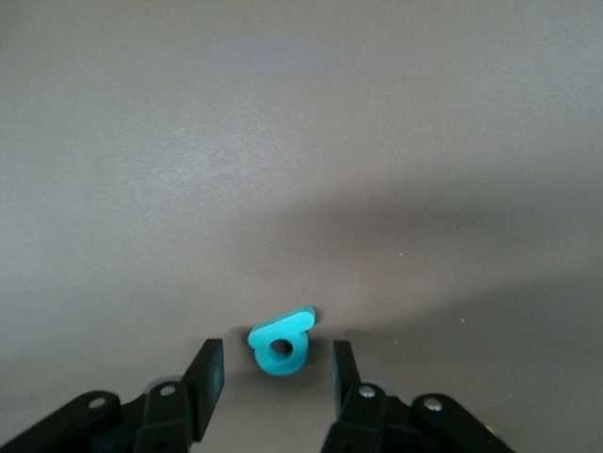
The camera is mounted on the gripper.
camera-to-pixel (x=427, y=137) distance	15.6 cm.
camera-to-pixel (x=469, y=231) distance	15.9 cm.
estimated depth of pixel (x=294, y=438)	17.4 cm.
camera range to pixel (x=182, y=197)	16.8 cm.
pixel (x=42, y=41) depth	16.7 cm.
distance from camera to pixel (x=244, y=334)	17.1 cm.
